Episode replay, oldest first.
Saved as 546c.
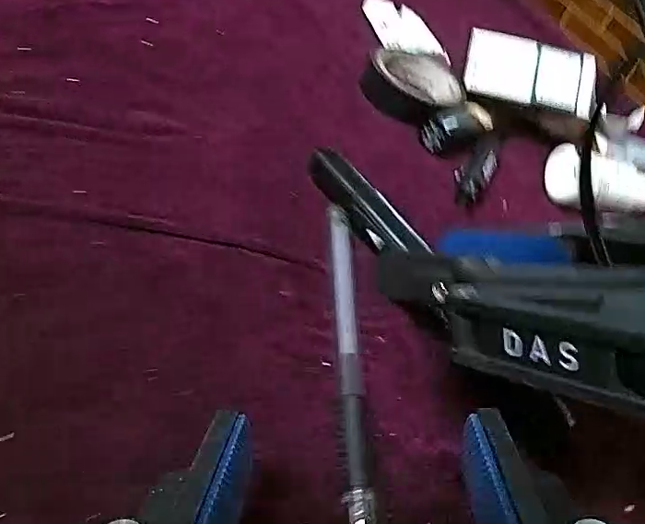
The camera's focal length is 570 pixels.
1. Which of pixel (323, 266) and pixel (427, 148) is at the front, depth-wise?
Pixel (323, 266).
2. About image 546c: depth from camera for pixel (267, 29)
31.0 cm.
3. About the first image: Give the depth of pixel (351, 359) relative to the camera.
18.2 cm.
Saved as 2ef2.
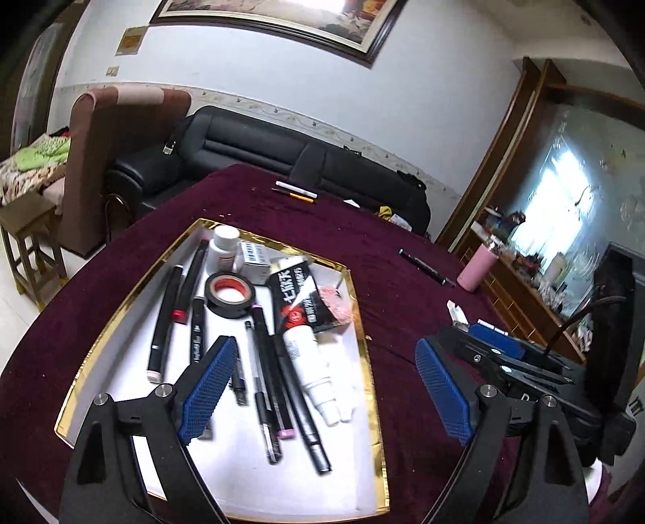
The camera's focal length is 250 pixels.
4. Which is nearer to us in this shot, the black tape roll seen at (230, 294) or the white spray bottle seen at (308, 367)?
The white spray bottle.
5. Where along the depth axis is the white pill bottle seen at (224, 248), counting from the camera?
26.2 cm.
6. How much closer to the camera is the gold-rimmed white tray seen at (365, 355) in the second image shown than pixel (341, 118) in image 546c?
3.9 cm.
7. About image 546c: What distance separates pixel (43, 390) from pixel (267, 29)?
24.4 cm.
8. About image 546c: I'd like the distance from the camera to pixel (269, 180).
22.5 cm.
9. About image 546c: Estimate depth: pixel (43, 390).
14.1 cm.
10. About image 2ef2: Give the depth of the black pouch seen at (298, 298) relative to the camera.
26.7 cm.
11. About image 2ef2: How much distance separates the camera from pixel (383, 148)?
161.0 cm.
